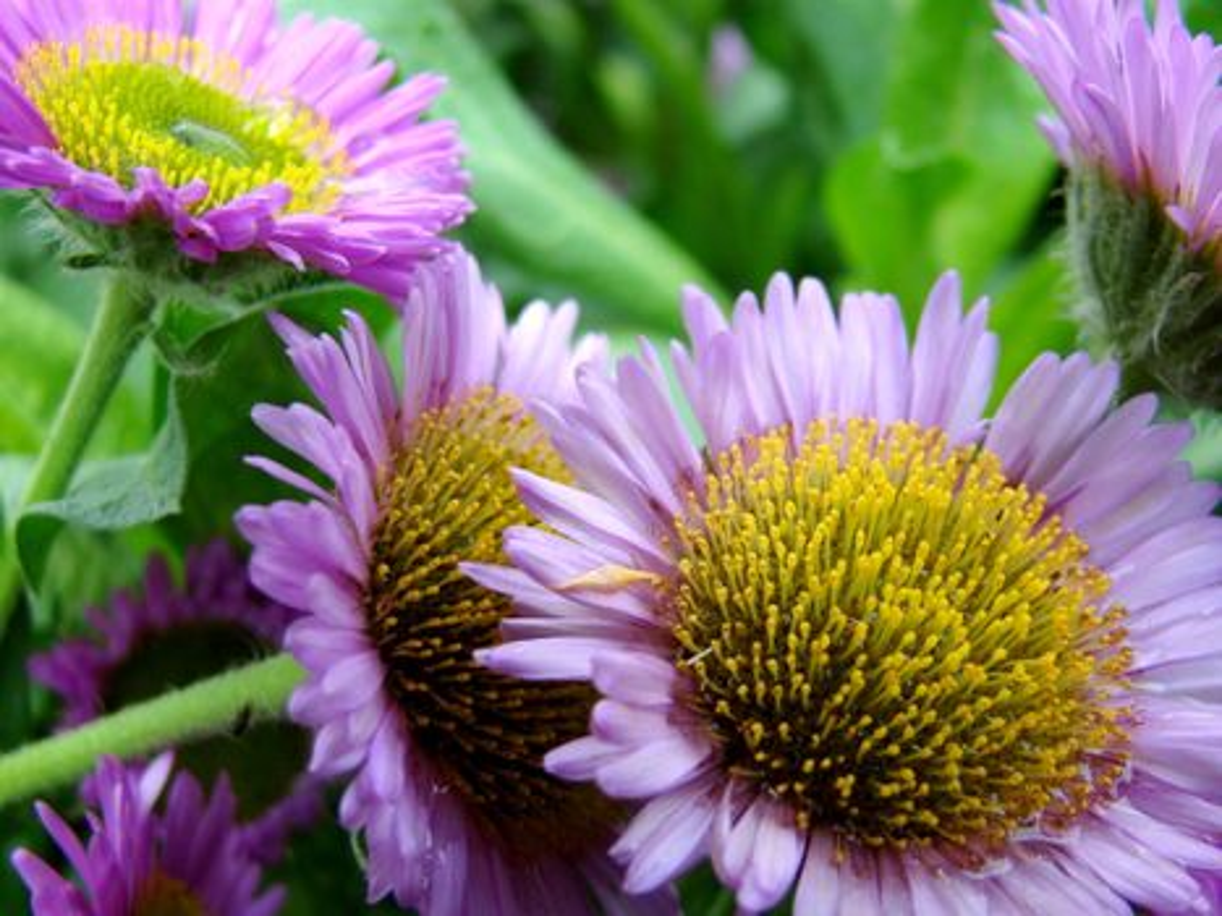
Along its longest axis, how long is the flower center dome at (469, 616) (m)? Answer in a sentence. The estimate for the length of the flower center dome at (469, 616) is 0.021 m.
Depth to the flower center dome at (469, 616), please. Answer in m. Answer in a sentence. The distance between the camera and the flower center dome at (469, 616) comes out to 0.128 m.
